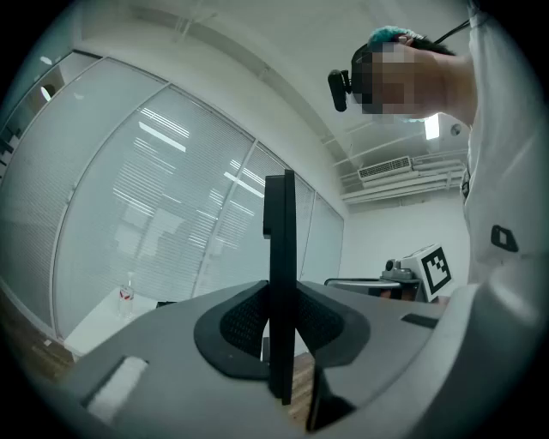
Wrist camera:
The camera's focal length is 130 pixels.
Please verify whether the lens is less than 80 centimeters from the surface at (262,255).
nope
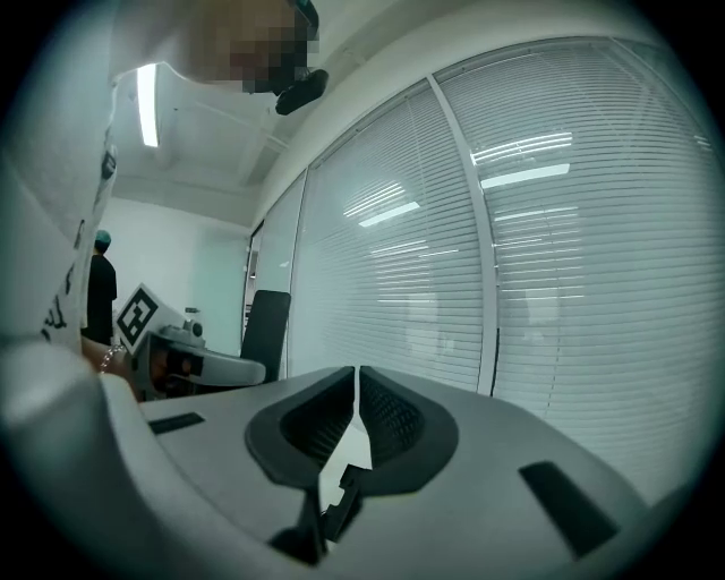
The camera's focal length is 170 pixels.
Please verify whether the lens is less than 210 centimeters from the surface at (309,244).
yep
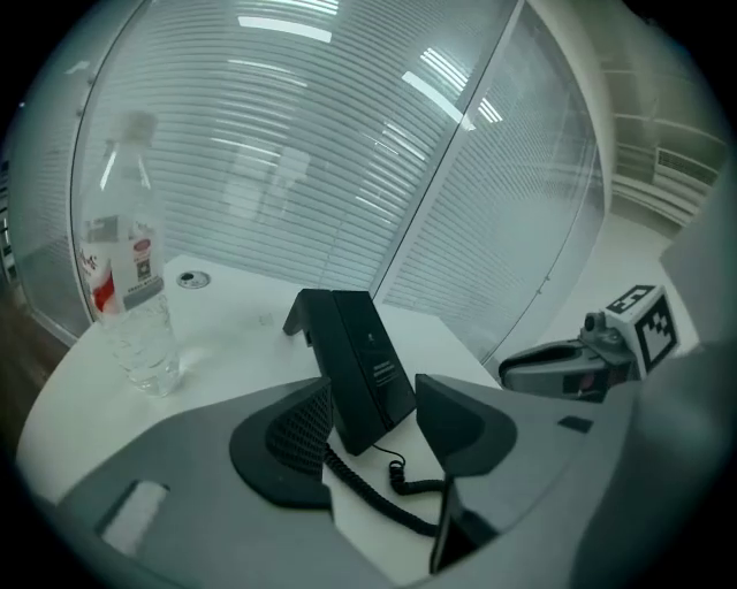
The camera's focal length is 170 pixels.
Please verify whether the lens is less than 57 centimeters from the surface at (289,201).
yep
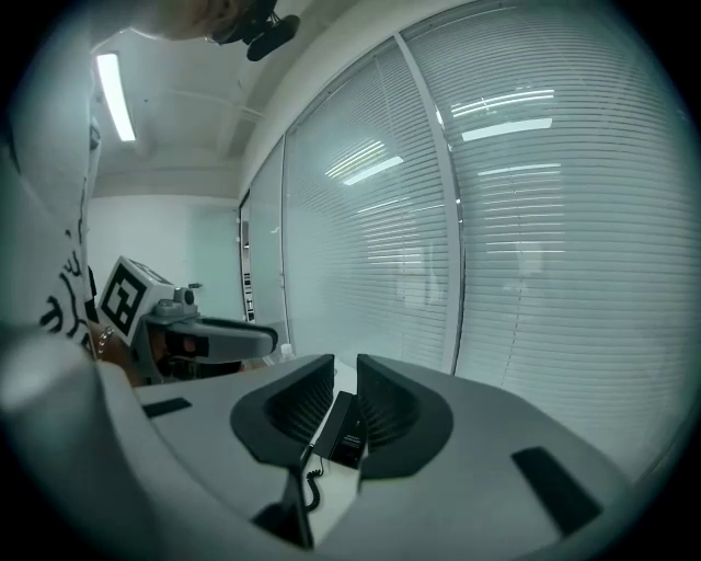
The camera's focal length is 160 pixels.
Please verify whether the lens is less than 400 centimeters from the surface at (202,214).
yep
